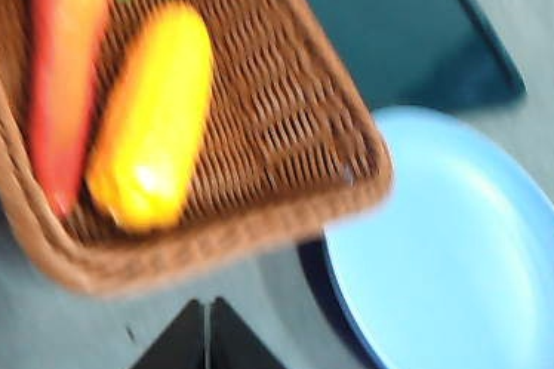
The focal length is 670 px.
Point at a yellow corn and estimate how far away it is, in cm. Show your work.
Location: (150, 116)
Edges: (106, 101), (205, 132)
Size in pixels = √((205 - 106)² + (132 - 101)²) = 104 px
Physical size ≈ 5.0 cm
Depth = focal length × physical size / size in pixels = 670 × 5.0 / 104 = 32.2 cm
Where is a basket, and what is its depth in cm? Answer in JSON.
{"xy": [308, 132], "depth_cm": 36.8}
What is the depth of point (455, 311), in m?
0.402
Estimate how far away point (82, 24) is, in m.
0.328
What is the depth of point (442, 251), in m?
0.422
